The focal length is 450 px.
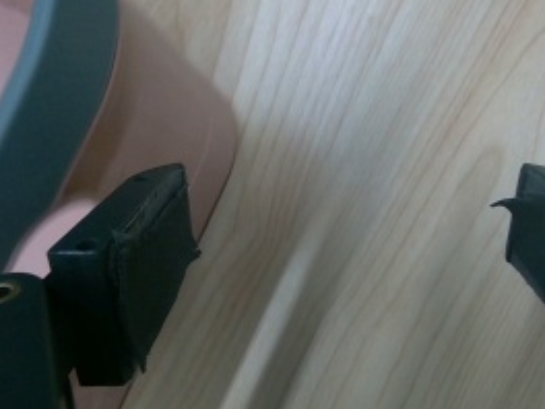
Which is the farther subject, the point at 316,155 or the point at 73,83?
the point at 316,155

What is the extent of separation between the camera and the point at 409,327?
5.28 inches

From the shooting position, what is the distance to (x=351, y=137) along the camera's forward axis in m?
0.148

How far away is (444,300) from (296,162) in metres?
0.066

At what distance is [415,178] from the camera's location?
0.139 meters

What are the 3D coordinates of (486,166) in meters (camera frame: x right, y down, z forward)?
(0.066, -0.012, 0.131)

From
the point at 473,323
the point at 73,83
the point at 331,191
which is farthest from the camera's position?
the point at 331,191

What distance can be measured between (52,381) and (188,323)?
0.107 m

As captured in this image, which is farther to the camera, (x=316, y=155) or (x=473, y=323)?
(x=316, y=155)

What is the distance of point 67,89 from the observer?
83 mm

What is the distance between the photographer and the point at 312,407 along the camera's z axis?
14.2 cm

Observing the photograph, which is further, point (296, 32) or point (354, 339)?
point (296, 32)

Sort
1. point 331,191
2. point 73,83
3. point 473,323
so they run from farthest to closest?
1. point 331,191
2. point 473,323
3. point 73,83

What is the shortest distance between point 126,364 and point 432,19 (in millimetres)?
134

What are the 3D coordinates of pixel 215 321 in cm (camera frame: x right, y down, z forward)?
(-1.9, 4.0, 15.8)

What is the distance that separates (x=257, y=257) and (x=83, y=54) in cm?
8.9

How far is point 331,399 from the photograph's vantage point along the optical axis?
14.0cm

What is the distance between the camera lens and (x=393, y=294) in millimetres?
137

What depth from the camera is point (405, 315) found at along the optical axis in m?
0.135

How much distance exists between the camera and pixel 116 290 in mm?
74

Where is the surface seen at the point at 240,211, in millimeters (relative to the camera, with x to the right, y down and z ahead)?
(-11, 3, 159)

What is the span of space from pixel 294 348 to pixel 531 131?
10.1 cm

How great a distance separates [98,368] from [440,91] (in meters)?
0.121
